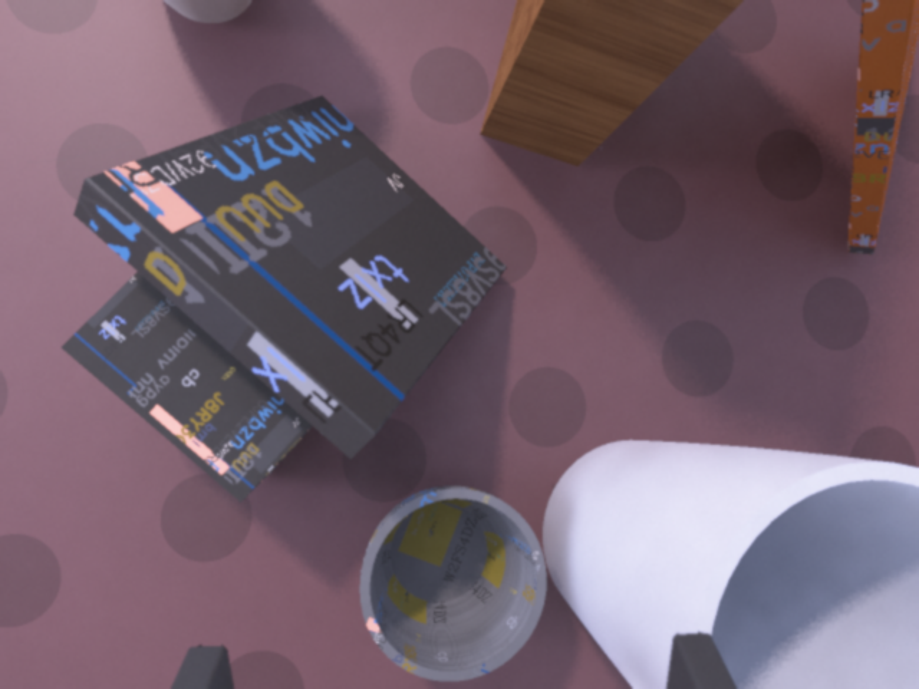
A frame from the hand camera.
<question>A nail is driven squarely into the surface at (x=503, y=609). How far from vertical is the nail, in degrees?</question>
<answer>79°</answer>
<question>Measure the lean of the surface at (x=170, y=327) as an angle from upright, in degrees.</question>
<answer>90°</answer>
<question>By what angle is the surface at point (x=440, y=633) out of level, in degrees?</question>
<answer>77°</answer>
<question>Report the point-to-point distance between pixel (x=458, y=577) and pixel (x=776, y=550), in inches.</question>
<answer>3.7 inches</answer>
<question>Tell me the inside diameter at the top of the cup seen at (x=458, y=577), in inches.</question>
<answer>1.8 inches</answer>
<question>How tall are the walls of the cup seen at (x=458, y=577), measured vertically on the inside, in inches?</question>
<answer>1.3 inches</answer>
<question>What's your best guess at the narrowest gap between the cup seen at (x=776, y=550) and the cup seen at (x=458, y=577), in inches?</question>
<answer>0.3 inches</answer>
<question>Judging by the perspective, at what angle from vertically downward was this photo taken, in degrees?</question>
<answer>9°</answer>
